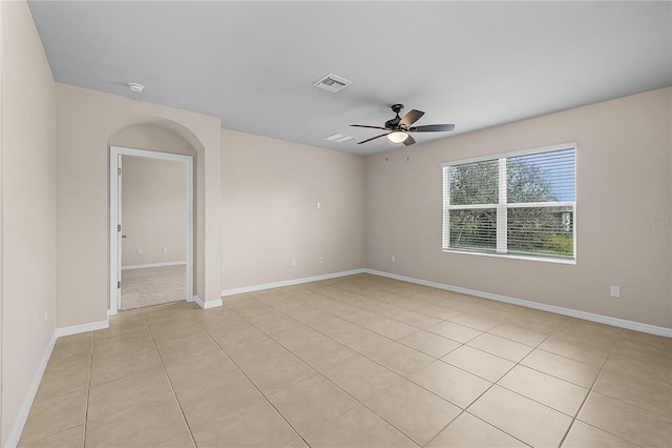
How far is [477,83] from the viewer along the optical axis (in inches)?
124

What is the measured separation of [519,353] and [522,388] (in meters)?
0.66

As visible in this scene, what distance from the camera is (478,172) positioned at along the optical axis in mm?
4910

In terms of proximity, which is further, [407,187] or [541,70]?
[407,187]

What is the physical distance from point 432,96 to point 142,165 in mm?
7256

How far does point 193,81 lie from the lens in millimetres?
3117

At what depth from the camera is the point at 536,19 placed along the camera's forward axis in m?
2.15

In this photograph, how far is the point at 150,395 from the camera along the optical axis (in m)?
2.12

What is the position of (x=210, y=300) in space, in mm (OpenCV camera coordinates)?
(-1771, 1074, 4199)

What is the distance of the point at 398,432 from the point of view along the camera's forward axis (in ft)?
5.74

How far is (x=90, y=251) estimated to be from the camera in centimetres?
330

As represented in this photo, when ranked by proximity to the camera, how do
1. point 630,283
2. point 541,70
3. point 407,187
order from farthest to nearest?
1. point 407,187
2. point 630,283
3. point 541,70

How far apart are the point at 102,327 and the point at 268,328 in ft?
6.14

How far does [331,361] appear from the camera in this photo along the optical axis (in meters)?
2.64

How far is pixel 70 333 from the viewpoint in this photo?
3.20 meters

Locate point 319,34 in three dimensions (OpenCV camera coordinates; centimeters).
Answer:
(-13, -147, 231)

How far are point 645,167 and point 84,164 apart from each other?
6209mm

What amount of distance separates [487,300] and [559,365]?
6.77 feet

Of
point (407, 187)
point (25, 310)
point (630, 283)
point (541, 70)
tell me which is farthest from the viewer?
point (407, 187)

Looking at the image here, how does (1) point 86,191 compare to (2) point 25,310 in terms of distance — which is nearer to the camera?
(2) point 25,310

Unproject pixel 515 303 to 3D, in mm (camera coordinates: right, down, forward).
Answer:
(2623, 1161, 4359)

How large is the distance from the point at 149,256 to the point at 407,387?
24.8 ft

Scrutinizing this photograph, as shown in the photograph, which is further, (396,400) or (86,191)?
(86,191)
